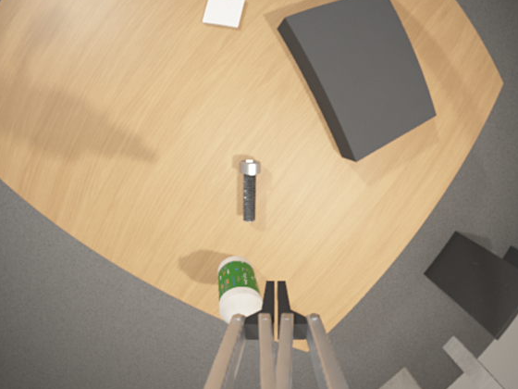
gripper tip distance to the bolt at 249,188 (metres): 0.209
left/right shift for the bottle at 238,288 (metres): 0.050 left
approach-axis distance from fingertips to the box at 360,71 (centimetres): 20.1
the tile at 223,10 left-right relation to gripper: left
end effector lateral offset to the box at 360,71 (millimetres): 118 right
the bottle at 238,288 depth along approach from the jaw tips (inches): 5.5
